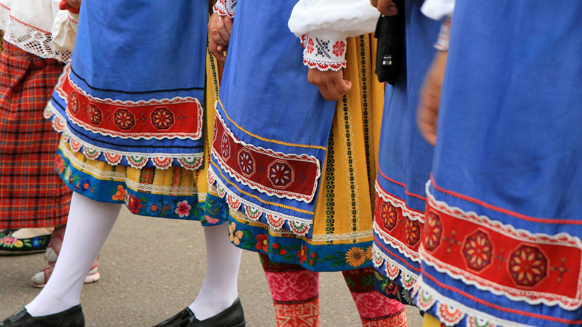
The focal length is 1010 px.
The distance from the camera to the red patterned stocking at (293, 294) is 229.2 centimetres.
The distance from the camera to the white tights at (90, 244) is 260.3 centimetres.
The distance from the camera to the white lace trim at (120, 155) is 254.2 centimetres.
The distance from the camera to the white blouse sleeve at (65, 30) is 271.9 centimetres.
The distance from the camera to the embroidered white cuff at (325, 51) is 202.9 centimetres.
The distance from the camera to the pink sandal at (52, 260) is 305.0 centimetres.
